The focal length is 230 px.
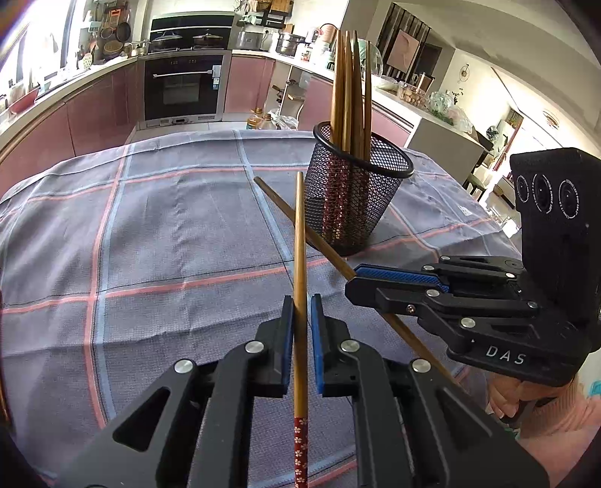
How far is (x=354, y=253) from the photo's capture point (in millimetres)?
222

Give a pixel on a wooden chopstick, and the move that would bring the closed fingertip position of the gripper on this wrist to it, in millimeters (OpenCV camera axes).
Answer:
(299, 244), offset (-1, -34, 6)

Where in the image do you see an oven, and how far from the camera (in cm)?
[184,90], 163.1 cm

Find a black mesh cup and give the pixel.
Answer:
[357, 199]

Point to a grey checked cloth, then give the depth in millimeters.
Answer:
(169, 233), 182 millimeters

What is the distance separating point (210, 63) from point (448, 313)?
2.394 meters

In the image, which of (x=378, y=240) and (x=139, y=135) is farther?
(x=139, y=135)

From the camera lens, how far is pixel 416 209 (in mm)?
310

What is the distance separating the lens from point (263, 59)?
167.8 centimetres

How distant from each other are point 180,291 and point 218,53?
90.98 inches

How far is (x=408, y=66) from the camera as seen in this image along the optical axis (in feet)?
8.651

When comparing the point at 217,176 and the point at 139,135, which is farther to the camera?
the point at 139,135

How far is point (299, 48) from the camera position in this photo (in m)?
1.409

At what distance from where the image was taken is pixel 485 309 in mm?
81

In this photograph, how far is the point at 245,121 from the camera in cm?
216.3

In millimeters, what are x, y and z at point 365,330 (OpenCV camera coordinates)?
(50, 70, 169)

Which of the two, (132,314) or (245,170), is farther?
(245,170)

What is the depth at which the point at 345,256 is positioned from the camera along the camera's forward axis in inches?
8.59

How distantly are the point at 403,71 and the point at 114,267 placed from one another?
417.2 cm

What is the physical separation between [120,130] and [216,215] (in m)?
1.896

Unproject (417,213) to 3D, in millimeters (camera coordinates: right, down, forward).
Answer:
(166, -43, 303)
